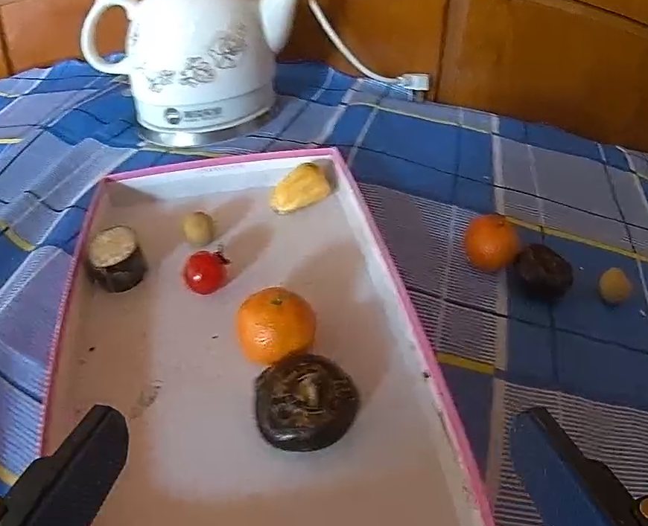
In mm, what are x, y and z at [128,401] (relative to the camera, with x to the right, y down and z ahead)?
(-104, 74, 221)

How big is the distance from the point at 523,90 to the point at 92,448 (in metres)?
0.580

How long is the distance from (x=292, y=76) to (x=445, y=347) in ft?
1.408

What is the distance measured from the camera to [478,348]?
260 mm

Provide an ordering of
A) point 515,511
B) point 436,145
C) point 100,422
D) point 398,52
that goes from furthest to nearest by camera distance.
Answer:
point 398,52 > point 436,145 > point 515,511 > point 100,422

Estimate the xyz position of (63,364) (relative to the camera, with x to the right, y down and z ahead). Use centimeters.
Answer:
(-13.9, 5.4, 21.2)

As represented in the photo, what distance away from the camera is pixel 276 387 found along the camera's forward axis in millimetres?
203

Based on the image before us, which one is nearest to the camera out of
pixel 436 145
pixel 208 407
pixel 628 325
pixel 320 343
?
pixel 208 407

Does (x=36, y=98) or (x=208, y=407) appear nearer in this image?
(x=208, y=407)

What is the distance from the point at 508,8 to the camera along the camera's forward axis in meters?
0.446

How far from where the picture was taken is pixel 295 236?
321mm

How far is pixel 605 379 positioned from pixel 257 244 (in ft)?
0.826

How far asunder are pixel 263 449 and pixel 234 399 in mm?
32

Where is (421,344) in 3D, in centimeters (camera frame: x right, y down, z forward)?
(4.8, 4.1, 22.1)

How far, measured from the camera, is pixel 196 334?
10.07 inches

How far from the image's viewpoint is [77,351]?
234 mm

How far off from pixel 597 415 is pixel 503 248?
127mm

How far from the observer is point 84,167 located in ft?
1.296

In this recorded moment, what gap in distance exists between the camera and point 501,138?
0.465 m

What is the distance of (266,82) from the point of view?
435 millimetres

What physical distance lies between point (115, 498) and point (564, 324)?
28.9 cm

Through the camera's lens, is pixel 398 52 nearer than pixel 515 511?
No

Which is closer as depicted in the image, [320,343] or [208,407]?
[208,407]
